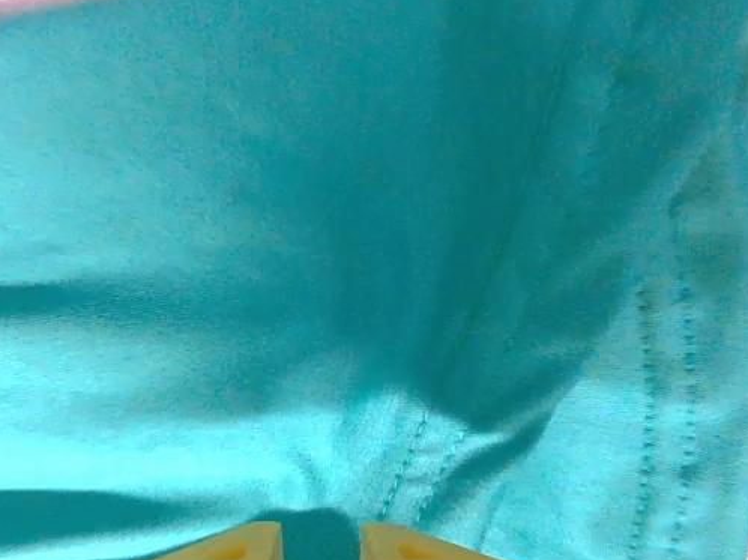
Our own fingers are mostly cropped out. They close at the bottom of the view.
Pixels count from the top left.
Query: Compute the x-y correction (gripper frame, no approach) needed to point the gripper at the teal cloth seen at <326, 251>. Give it in cm.
Result: 0.1cm to the right / 3.9cm up
Query: How much reach is still needed along the approach axis to get level with the teal cloth seen at <326, 251>? Give it in cm.
Result: 3.3cm
